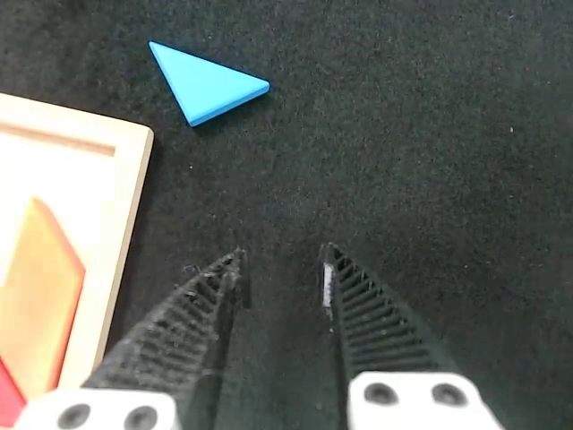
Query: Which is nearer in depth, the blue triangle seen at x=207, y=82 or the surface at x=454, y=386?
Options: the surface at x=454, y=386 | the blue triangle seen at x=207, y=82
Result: the surface at x=454, y=386
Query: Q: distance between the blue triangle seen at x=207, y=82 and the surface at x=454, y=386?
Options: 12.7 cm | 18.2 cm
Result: 12.7 cm
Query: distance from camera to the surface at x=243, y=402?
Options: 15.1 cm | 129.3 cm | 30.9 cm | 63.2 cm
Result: 15.1 cm
